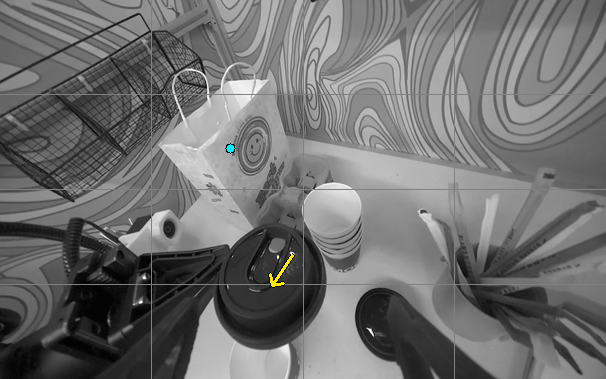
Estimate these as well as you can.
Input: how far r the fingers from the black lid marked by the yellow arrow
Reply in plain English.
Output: 60 millimeters in a straight line.
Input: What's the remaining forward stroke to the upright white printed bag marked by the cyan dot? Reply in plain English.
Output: About 315 millimeters along the axis.
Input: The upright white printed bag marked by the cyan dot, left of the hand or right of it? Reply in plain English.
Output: From what I can see, left.
